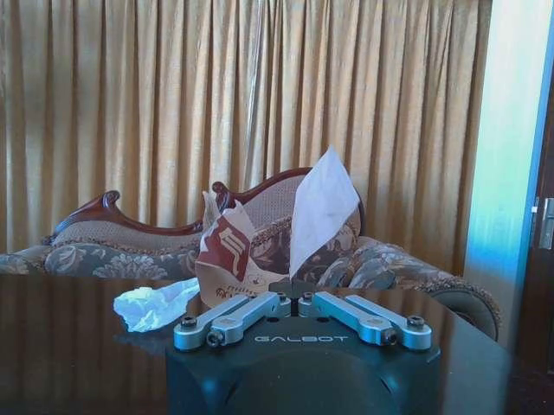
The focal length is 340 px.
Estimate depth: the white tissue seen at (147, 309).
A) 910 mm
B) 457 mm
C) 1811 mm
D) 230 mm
B
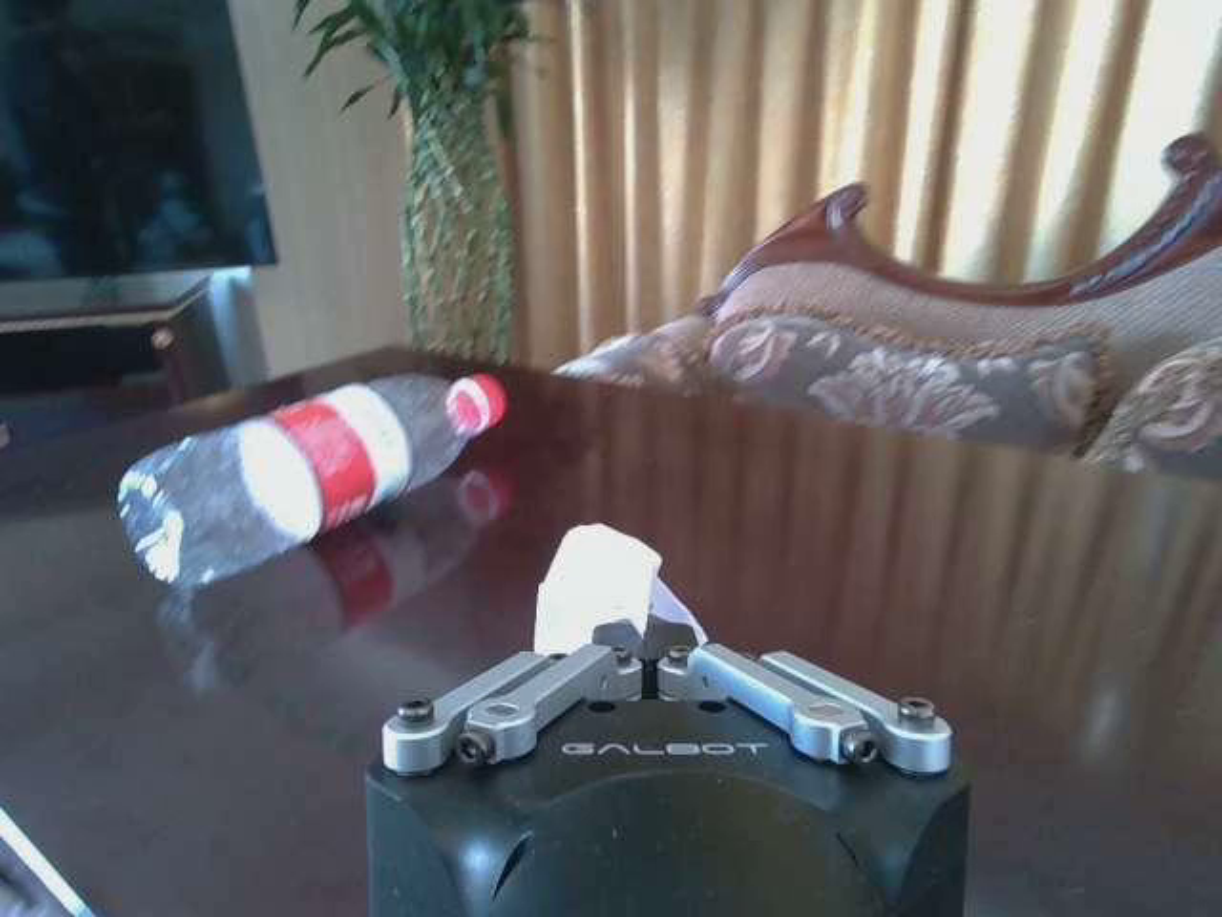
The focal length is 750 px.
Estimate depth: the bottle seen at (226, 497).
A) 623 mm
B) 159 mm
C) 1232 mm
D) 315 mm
D
